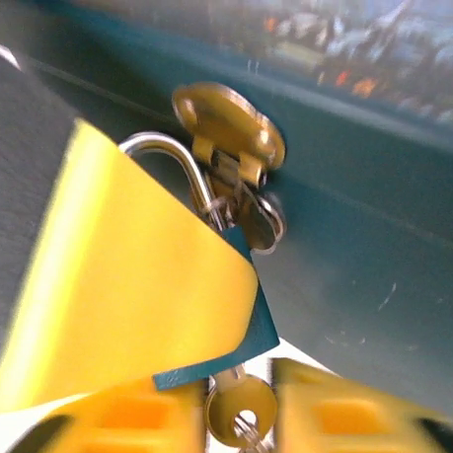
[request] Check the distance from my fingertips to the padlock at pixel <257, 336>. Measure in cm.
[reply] Roughly 2.4 cm
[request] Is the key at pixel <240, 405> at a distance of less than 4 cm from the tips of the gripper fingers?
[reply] Yes
